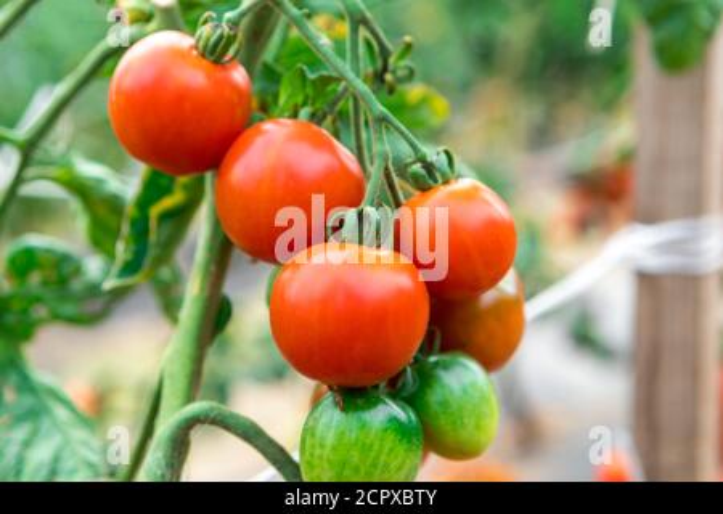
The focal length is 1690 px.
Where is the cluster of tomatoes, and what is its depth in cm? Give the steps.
Location: (341, 280)
Edges: (142, 42), (489, 444)
Size in the image = √((489 − 142)² + (444 − 42)²) = 531 px
Physical size ≈ 18.7 cm
Distance = focal length × physical size / size in the image = 1690 × 18.7 / 531 = 59.5 cm
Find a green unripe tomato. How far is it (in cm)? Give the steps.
Location: (360, 439)
Edges: (301, 442), (421, 437)
Size in the image = √((421 − 301)² + (442 − 437)²) = 120 px
Physical size ≈ 4.1 cm
Distance = focal length × physical size / size in the image = 1690 × 4.1 / 120 = 57.7 cm
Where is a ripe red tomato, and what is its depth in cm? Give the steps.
Location: (349, 314)
Edges: (270, 309), (428, 317)
Size in the image = √((428 − 270)² + (317 − 309)²) = 158 px
Physical size ≈ 5.2 cm
Distance = focal length × physical size / size in the image = 1690 × 5.2 / 158 = 55.6 cm
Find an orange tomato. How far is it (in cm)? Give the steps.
Location: (465, 238)
Edges: (428, 191), (495, 283)
Size in the image = √((495 − 428)² + (283 − 191)²) = 114 px
Physical size ≈ 4.0 cm
Distance = focal length × physical size / size in the image = 1690 × 4.0 / 114 = 59.3 cm
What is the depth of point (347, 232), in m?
0.563
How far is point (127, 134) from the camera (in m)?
0.619
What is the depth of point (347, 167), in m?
0.601
